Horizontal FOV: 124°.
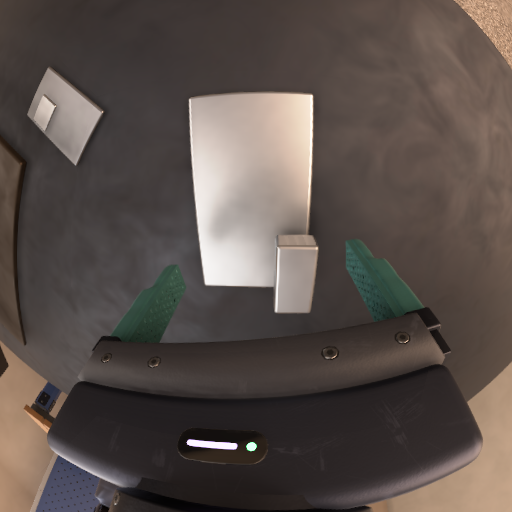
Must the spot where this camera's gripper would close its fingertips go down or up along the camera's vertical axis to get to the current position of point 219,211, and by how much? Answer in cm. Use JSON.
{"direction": "up", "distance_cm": 4.0}

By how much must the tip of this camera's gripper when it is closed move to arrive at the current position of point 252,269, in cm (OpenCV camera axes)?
(-0.6, 0.5, 4.6)

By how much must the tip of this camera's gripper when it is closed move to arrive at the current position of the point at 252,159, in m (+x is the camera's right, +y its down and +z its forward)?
(-0.006, -0.075, 0.006)

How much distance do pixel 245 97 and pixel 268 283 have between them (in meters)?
0.150

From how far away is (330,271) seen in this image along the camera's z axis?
0.203 m

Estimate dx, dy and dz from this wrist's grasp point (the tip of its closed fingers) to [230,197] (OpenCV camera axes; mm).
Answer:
(-22, -50, 19)

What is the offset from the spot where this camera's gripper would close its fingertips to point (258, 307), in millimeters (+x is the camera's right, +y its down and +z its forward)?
(-1, 43, 72)

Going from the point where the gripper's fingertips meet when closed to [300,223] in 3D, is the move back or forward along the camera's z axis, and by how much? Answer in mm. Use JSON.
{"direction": "forward", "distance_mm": 26}

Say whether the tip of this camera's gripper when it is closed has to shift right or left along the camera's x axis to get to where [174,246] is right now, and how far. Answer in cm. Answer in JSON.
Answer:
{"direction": "left", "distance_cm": 7.5}

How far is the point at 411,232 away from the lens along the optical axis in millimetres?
180

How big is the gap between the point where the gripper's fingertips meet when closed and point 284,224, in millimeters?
45

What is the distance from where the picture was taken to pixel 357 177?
0.164 metres

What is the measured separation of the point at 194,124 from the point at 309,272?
0.443 ft

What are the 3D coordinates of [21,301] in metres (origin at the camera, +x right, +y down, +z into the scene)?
(-0.418, 0.081, 0.266)

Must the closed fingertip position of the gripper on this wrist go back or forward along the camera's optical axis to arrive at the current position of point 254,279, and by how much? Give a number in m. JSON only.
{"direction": "forward", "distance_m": 0.051}

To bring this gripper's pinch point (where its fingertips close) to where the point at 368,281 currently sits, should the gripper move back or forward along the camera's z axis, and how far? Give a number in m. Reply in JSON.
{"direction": "back", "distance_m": 0.049}

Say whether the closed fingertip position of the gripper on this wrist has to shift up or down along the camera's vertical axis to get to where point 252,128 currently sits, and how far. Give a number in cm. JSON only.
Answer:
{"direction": "up", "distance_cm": 9.5}

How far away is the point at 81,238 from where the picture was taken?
0.202 m

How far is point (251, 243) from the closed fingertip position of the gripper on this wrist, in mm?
40

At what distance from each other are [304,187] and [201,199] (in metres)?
0.078
